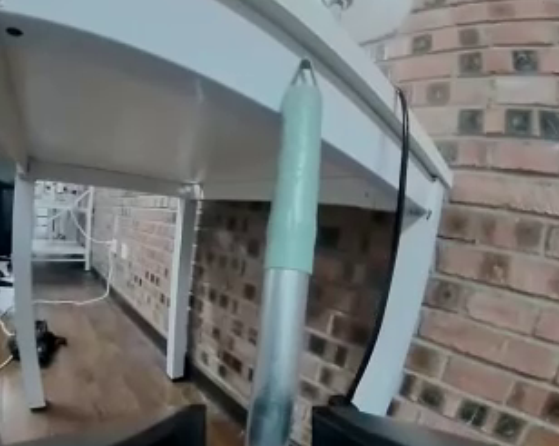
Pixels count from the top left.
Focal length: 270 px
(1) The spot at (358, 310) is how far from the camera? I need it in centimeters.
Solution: 51.7
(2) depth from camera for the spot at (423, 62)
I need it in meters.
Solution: 0.491
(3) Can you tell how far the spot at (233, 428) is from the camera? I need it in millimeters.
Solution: 675
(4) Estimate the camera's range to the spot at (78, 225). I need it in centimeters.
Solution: 242.1
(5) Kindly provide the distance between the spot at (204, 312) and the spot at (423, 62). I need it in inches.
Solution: 35.9
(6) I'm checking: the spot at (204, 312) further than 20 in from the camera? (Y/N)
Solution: Y
